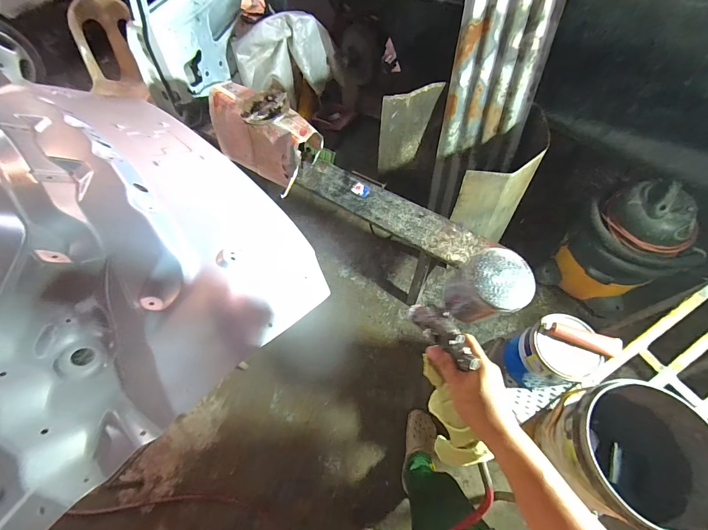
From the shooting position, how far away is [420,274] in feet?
4.366

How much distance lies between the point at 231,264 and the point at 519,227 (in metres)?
1.644

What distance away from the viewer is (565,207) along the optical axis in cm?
155.9

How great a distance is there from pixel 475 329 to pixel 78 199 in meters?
1.491

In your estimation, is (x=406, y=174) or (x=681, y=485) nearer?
(x=681, y=485)

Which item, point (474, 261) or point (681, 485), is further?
point (681, 485)

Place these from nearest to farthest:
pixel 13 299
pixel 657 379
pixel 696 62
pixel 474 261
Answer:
pixel 474 261
pixel 13 299
pixel 657 379
pixel 696 62

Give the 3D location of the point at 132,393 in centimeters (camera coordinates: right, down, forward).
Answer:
(-34.1, 19.8, 50.1)

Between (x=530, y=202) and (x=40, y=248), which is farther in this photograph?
(x=530, y=202)

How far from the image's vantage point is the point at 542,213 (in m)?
1.674

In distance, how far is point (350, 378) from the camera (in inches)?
56.52

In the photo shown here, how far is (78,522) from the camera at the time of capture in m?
1.258

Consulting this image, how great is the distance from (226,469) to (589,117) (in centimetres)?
209.0

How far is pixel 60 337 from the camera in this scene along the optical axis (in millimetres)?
509

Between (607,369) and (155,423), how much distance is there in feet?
3.202

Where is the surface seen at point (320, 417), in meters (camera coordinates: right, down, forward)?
(-0.142, 0.640, 1.366)

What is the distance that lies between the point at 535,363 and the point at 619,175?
1012mm

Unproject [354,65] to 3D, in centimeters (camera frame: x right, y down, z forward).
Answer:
(0.5, -133.6, 217.2)

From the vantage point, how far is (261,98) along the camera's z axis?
1.391m

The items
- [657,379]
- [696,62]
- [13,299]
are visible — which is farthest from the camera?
[696,62]

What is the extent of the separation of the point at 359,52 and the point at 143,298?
7.193 ft

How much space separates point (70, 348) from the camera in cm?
50.8

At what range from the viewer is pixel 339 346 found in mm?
1505
